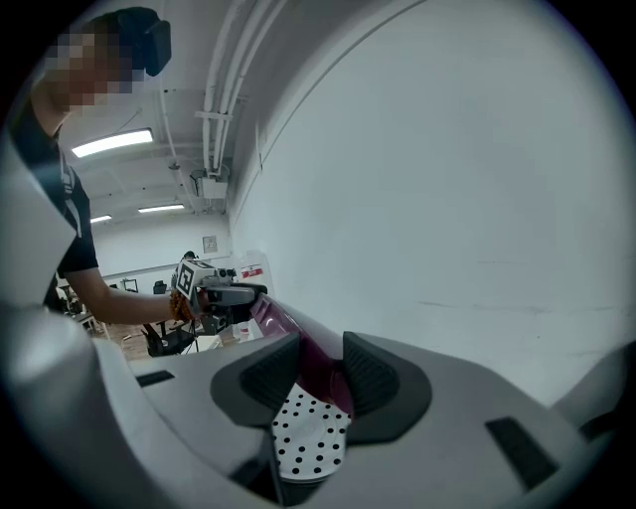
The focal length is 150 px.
Operator: Going by depth from the camera, is the spot at column 245, row 290 the nearer one relative to the spot at column 199, row 256?
Robot: Yep
Operator: Going by depth from the camera, is the spot at column 247, row 262 the nearer one relative to the spot at column 233, row 220?
Robot: Yep
Operator: Going by depth from the camera, is the spot at column 393, row 165 the nearer one relative to the spot at column 228, row 142?
Robot: Yep
